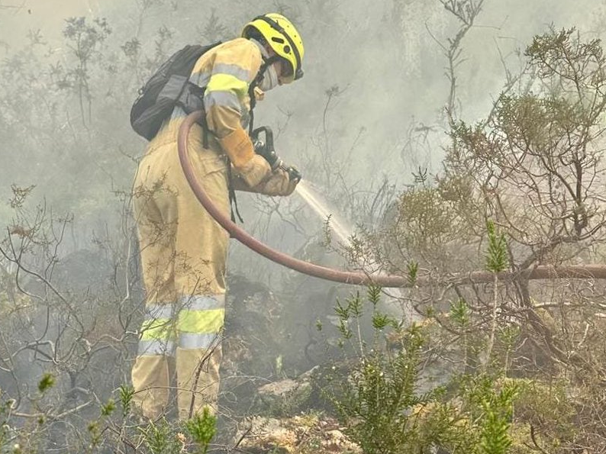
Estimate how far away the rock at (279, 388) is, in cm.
426.2
